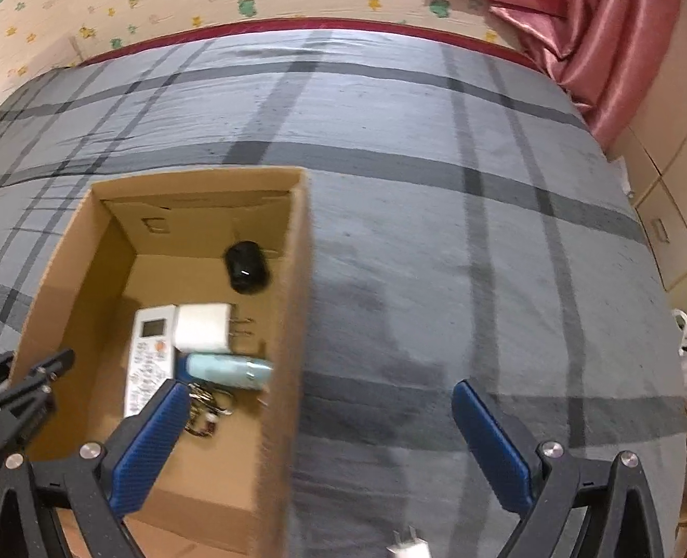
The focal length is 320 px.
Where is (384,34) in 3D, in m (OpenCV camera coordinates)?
(0.115, -0.623, 0.635)

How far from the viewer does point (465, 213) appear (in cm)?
36.2

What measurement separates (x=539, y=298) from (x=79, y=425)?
497mm

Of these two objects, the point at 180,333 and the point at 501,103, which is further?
the point at 501,103

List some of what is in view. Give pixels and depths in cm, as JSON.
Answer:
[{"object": "box", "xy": [69, 293], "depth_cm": 20.4}]

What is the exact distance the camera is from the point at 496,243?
1.119 ft

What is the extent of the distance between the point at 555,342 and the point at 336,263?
248 mm

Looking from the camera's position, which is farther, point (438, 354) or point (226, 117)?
point (226, 117)

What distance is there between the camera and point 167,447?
8.2 centimetres

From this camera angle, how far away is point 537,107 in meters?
0.53

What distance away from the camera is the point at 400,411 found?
0.810ft

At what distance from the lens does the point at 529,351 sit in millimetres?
273

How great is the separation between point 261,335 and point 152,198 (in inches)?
6.46

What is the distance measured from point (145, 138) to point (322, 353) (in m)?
0.49

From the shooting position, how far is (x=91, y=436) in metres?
0.21

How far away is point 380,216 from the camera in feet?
1.15

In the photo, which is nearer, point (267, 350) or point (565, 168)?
point (267, 350)

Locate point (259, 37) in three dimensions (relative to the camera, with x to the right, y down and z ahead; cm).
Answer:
(-20.5, -63.2, 63.6)
